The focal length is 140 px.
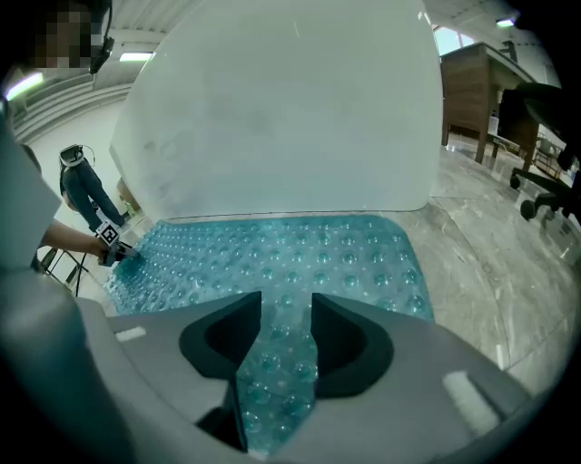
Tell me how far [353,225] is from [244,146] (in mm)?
282

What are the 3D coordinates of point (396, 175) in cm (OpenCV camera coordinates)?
(21.9, -10.9, 22.0)

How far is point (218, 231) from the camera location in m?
0.35

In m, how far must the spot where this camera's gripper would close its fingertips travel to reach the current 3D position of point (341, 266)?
0.13

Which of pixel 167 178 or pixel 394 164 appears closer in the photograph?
pixel 394 164

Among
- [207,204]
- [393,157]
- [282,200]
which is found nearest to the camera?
[393,157]

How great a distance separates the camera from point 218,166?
0.32 m

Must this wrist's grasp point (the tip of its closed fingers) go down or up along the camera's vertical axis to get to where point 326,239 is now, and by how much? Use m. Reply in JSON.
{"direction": "up", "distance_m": 0.035}

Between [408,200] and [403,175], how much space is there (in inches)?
2.48

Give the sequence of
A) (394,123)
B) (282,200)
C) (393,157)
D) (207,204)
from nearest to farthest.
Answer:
(394,123)
(393,157)
(282,200)
(207,204)

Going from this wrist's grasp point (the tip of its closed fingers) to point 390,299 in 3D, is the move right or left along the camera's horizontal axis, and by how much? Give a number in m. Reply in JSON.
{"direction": "right", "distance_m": 0.144}

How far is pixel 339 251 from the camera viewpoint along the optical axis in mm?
216

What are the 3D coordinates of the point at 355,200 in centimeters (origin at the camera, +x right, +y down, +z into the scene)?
(15.2, -6.4, 28.1)

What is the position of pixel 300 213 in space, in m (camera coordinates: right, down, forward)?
(0.036, -0.041, 0.338)

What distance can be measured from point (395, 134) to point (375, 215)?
163 mm

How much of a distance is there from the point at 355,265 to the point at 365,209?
157 mm

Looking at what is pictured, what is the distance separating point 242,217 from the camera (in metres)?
0.40

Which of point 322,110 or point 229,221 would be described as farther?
point 229,221

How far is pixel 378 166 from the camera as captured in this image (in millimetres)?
222

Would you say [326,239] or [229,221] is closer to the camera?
[326,239]

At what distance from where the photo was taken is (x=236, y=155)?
0.935 ft

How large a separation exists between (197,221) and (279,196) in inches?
14.44

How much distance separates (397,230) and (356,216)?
8.6 centimetres

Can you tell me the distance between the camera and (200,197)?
41.0 centimetres

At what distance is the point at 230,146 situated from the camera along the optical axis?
0.896 ft

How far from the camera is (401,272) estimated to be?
0.527 ft

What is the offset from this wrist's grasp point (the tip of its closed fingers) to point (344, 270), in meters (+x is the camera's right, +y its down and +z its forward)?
(0.093, 0.007, 0.083)
